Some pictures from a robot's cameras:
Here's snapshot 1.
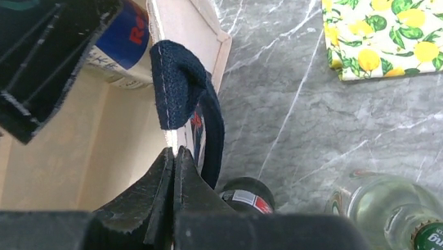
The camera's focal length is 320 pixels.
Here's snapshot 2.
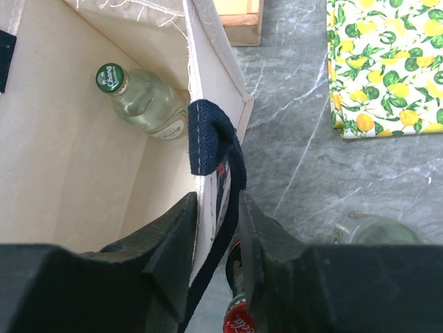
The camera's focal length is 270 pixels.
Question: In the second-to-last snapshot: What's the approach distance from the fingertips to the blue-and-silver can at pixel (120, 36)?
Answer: The fingertips would draw level with the blue-and-silver can at pixel (120, 36) after a forward move of 3.3 inches.

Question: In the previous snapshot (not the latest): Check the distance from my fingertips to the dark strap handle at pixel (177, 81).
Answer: The gap from the gripper tips to the dark strap handle at pixel (177, 81) is around 1.5 inches.

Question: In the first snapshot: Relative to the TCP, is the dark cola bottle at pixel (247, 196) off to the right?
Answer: Yes

